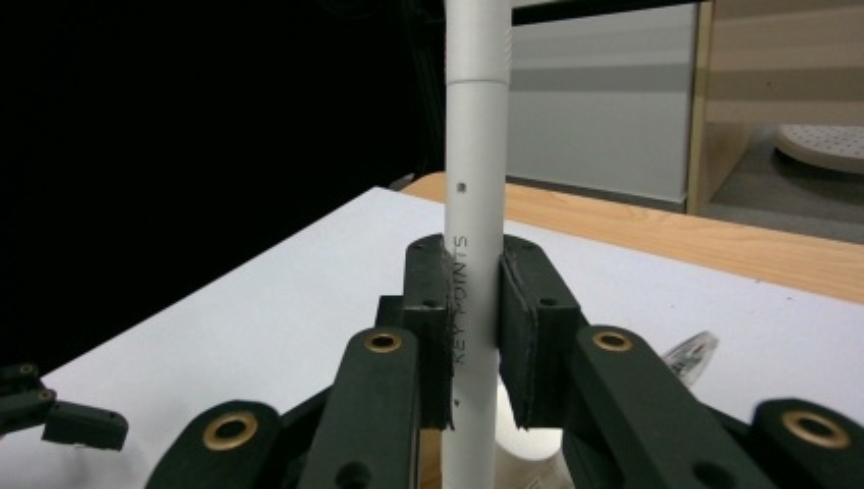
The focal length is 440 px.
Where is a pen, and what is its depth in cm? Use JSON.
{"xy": [475, 192], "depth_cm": 8.9}
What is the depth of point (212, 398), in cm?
30.5
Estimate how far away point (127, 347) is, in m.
0.384
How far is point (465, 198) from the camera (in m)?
0.090
